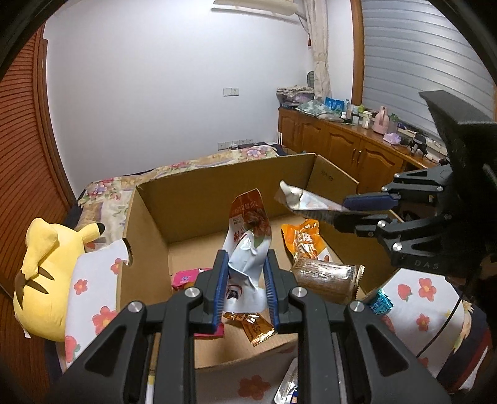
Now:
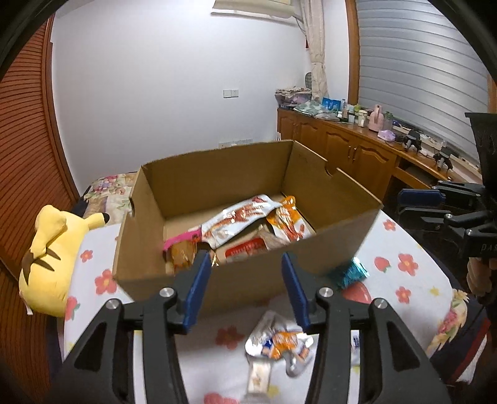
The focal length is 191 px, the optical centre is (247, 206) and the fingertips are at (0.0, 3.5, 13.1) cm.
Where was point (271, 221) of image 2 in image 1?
[291, 249]
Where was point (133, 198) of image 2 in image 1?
[127, 237]
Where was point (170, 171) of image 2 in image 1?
[172, 190]
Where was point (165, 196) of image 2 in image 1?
[167, 220]
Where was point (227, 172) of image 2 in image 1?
[239, 192]
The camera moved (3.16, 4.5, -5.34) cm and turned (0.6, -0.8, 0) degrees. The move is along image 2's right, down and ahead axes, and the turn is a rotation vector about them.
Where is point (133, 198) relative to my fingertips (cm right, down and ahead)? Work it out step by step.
Same point in image 1: (127, 237)
Lens distortion: too large to triangulate
Depth by eye ≈ 22.2 cm
Right of the camera ≈ -15.2 cm
Down from the camera ≈ -1.0 cm
From the fingertips = (right, down, depth) - fingertips = (-15.2, -1.0, 22.2) - (0.0, 3.5, 13.1) = (-15.2, -4.5, 9.1) cm
Between the fingers? no
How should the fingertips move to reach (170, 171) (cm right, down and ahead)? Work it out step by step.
Same point in image 1: (172, 190)
Lens distortion: too large to triangulate
Depth by eye ≈ 32.0 cm
Right of the camera ≈ -13.7 cm
Down from the camera ≈ -6.4 cm
From the fingertips = (right, down, depth) - fingertips = (-13.7, -6.4, 32.0) - (0.0, 3.5, 13.1) = (-13.7, -9.9, 18.9) cm
Between the fingers? no
